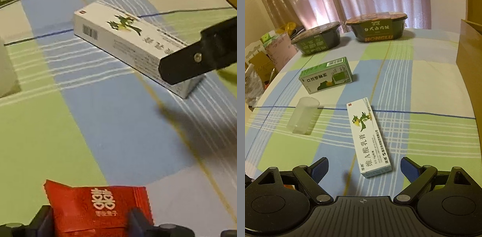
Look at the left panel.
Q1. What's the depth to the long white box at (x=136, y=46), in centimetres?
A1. 24.4

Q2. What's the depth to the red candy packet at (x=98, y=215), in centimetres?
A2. 14.4

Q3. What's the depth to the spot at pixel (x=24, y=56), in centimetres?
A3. 25.4

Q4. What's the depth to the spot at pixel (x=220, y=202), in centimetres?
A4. 19.5

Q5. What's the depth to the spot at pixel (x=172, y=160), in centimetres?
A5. 21.0

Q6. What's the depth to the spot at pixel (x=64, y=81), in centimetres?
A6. 24.1

